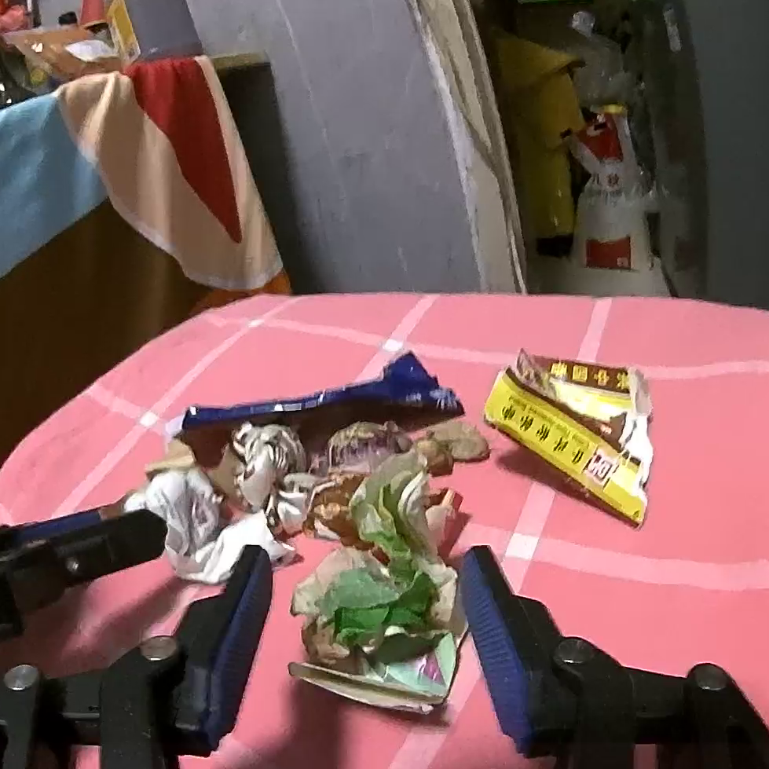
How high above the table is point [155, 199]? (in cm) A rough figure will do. approximately 11 cm
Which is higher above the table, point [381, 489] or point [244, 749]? point [381, 489]
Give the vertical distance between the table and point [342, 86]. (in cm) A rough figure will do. approximately 16 cm
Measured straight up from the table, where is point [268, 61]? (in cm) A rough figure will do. approximately 23 cm
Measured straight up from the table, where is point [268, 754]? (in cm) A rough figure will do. approximately 0 cm
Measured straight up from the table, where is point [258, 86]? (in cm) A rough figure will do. approximately 20 cm
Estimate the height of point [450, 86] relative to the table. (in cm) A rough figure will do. approximately 13 cm
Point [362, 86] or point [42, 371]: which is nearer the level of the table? point [42, 371]
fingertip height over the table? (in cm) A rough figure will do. approximately 2 cm
